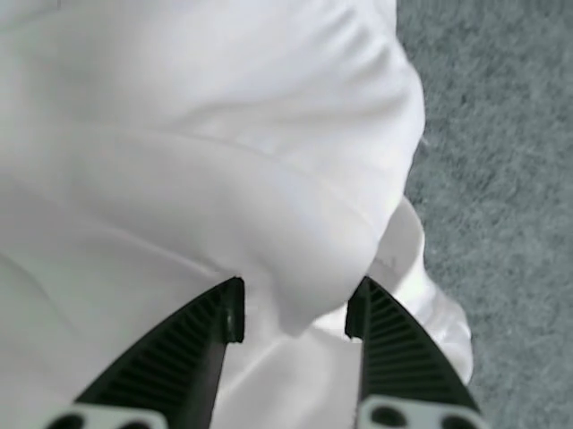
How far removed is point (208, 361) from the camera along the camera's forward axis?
0.310ft

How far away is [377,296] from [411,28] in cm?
11.3

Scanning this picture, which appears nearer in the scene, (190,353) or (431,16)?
(190,353)

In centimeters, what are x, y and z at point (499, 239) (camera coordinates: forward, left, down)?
(16.4, -8.4, 1.0)

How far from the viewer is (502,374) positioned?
6.47 inches

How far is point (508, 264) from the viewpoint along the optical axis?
0.540 feet

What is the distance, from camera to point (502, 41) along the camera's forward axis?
16.5cm

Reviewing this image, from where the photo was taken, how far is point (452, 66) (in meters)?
0.16

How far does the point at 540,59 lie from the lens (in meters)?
0.17

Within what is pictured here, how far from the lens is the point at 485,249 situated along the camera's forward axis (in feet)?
0.54

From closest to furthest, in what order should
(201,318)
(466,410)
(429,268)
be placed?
(466,410)
(201,318)
(429,268)

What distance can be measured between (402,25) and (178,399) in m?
0.15

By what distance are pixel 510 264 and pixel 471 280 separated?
17mm

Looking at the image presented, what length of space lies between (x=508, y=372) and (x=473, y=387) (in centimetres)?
1.6

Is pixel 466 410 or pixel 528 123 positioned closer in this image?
pixel 466 410

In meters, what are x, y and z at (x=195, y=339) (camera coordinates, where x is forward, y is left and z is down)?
(0.098, 0.023, 0.030)

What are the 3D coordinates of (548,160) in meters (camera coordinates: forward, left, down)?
(0.165, -0.104, -0.022)

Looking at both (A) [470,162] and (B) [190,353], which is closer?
(B) [190,353]

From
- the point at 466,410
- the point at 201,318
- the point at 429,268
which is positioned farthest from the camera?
the point at 429,268

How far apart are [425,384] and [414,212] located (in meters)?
0.09

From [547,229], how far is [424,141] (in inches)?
2.43

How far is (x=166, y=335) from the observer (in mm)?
96

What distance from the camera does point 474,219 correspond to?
164 mm
